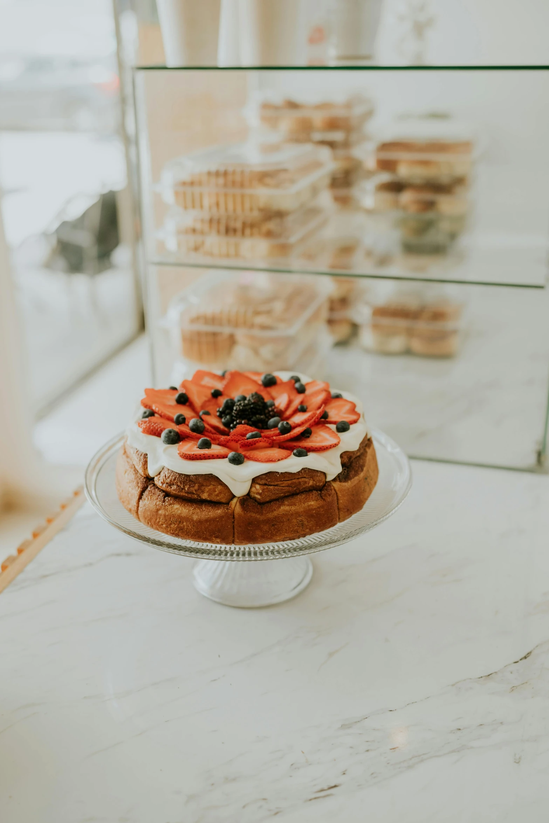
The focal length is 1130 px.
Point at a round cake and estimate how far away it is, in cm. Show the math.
Pixel: (247, 459)
Opposite edges: (116, 467), (373, 452)
Size in the image = √((373 − 116)² + (467 − 452)²) = 257 px
Real size ≈ 22.6 cm
Depth = focal length × real size ÷ size in the image = 1130 × 22.6 ÷ 257 = 99.4 cm
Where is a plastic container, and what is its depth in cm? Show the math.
Pixel: (247, 177)
Opposite edges: (159, 185), (331, 170)
Size in the image = √((331 − 159)² + (185 − 170)²) = 173 px
Real size ≈ 19.6 cm
Depth = focal length × real size ÷ size in the image = 1130 × 19.6 ÷ 173 = 128.0 cm
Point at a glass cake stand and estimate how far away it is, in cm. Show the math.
Pixel: (253, 573)
Opposite edges: (108, 522), (402, 502)
Size in the image = √((402 − 108)² + (522 − 502)²) = 295 px
Real size ≈ 27.4 cm
Depth = focal length × real size ÷ size in the image = 1130 × 27.4 ÷ 295 = 105.0 cm
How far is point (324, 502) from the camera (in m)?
0.983
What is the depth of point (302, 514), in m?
0.974
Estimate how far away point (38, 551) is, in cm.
112.8
